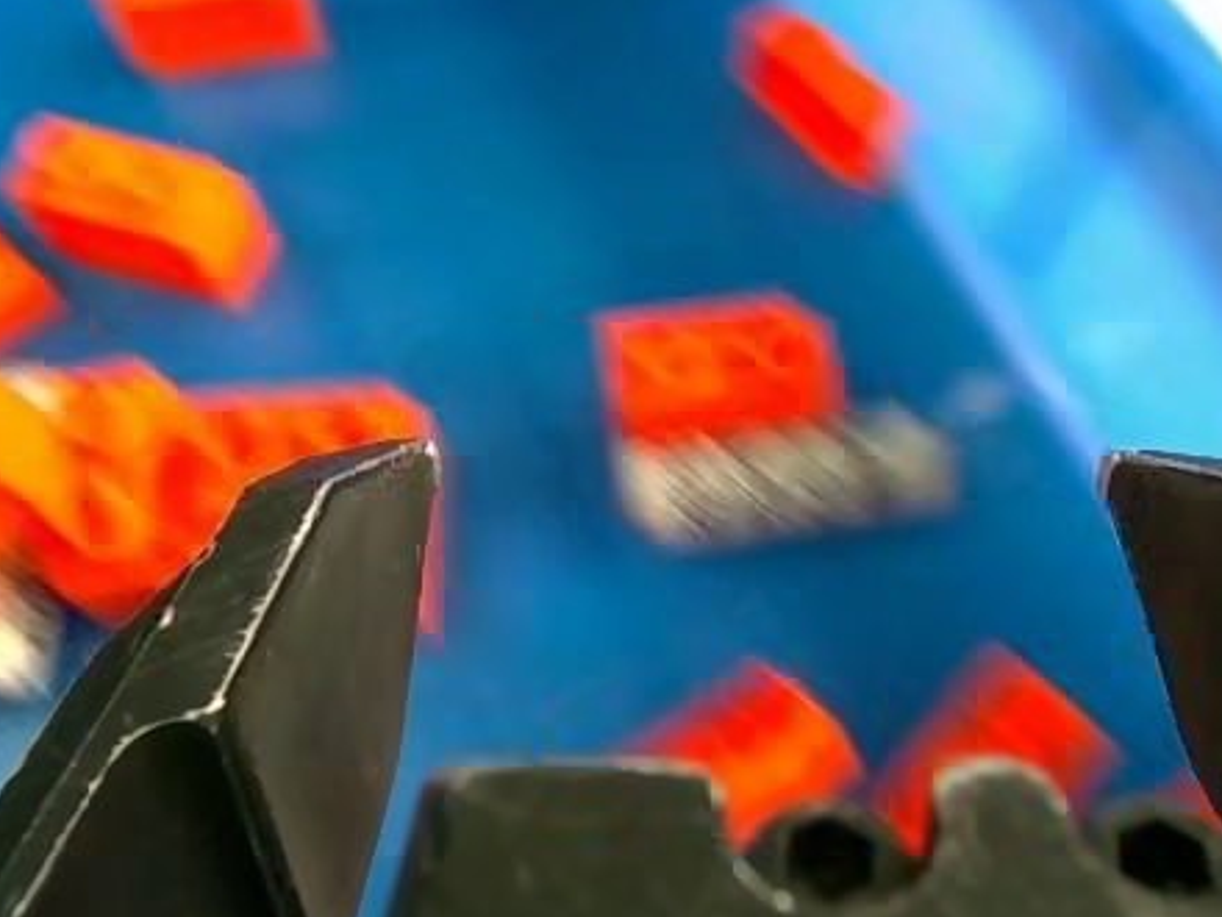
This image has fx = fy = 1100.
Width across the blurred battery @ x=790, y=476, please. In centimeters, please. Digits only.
2
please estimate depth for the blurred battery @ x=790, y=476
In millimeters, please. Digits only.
172
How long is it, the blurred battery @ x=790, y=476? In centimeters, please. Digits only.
5
